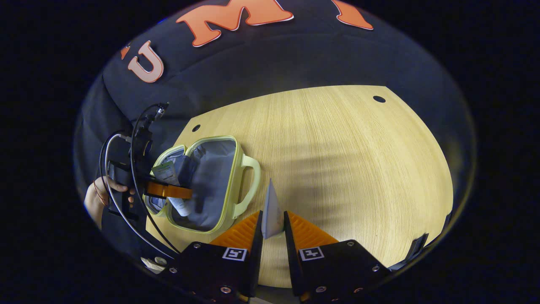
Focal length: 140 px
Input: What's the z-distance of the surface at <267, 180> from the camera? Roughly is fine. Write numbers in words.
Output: thirty-three centimetres
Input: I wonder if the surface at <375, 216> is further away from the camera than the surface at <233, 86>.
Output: nope
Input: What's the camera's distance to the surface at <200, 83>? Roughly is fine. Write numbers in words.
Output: forty-five centimetres
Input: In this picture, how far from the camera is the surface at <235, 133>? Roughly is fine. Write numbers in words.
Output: forty-seven centimetres
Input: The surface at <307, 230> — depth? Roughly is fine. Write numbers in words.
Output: ten centimetres
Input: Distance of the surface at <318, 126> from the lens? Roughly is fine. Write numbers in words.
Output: thirty-eight centimetres
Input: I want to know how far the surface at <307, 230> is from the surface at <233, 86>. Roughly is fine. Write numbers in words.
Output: sixty centimetres
